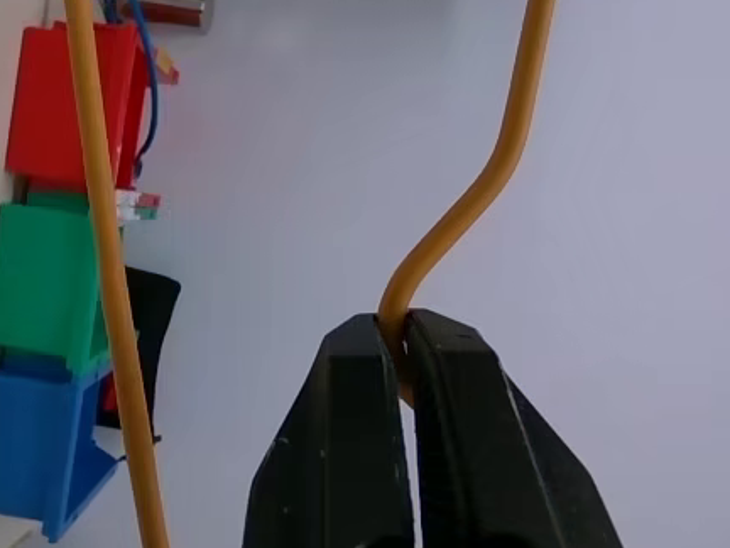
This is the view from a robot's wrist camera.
Tell me the distance from the camera to pixel (462, 389). No need to be exact.
Answer: 7 cm.
Tell me the distance from the camera to pixel (391, 447). No need to be exact.
Answer: 7 cm.
Tell me the distance from the camera to pixel (152, 63). No need to be exact.
Answer: 50 cm.
Tell me the distance from the camera to pixel (26, 48). No need to be exact.
Answer: 44 cm.
Tell me the distance from the camera to pixel (16, 476). No need to be exact.
Answer: 46 cm.
Tell me the distance from the camera to pixel (193, 278). No need to be exact.
Answer: 65 cm.
How far is pixel (333, 452) from me, looking through this camera? No need to be exact.
Answer: 6 cm.
